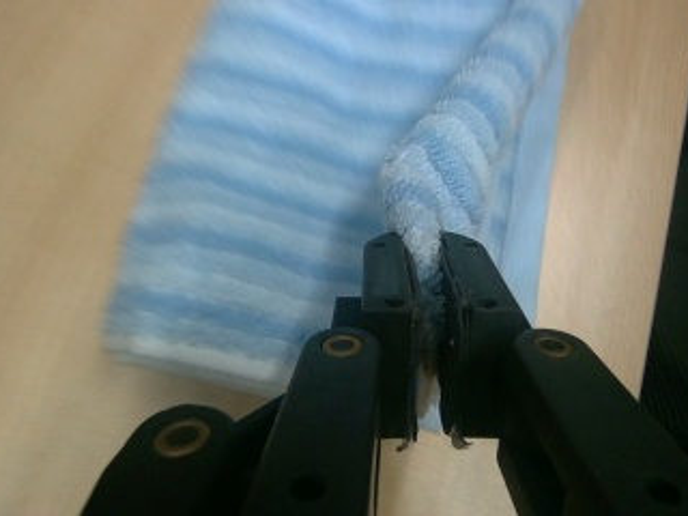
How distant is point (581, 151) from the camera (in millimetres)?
172

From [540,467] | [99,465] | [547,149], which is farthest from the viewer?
[547,149]

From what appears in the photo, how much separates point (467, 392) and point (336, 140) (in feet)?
0.389

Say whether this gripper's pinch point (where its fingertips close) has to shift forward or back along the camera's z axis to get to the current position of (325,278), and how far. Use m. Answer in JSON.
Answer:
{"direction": "forward", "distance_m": 0.048}

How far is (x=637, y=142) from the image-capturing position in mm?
173

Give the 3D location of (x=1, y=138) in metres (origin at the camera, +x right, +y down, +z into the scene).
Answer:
(-0.125, -0.044, 0.179)

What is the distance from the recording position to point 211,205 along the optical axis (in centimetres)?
16.9

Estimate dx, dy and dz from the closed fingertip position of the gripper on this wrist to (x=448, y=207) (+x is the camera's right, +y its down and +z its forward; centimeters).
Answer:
(1.2, -2.2, 1.8)

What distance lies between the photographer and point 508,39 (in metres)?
0.164

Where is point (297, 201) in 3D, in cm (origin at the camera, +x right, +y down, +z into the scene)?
(-1.6, -2.0, 16.9)

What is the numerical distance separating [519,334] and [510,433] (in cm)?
1.6

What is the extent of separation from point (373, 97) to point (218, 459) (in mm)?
152

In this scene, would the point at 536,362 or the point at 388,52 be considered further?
the point at 388,52

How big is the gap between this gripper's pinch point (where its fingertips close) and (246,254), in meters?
0.073

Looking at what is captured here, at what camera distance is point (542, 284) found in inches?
6.25

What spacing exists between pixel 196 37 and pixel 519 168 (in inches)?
5.34

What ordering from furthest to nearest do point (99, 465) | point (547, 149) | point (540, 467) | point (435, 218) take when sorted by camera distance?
point (547, 149) → point (99, 465) → point (435, 218) → point (540, 467)

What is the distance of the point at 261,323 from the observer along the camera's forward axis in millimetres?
157

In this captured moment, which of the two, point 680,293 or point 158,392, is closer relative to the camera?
point 158,392

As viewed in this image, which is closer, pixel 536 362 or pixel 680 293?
pixel 536 362

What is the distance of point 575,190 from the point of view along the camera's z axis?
0.168 metres

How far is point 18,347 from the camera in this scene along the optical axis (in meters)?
0.158

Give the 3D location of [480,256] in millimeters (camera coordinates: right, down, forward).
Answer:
(29, 0, 96)

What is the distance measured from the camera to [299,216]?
0.548 feet

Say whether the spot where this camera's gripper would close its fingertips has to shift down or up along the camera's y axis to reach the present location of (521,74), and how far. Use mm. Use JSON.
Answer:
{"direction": "up", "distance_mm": 73}

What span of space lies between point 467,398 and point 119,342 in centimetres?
12.2
